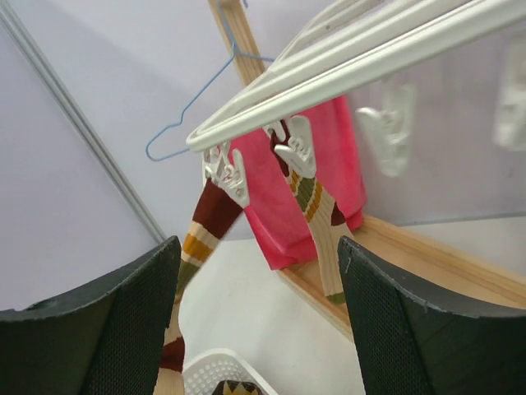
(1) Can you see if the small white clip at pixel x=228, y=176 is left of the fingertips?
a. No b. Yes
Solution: b
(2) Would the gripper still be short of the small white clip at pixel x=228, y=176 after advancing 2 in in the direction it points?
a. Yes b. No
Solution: a
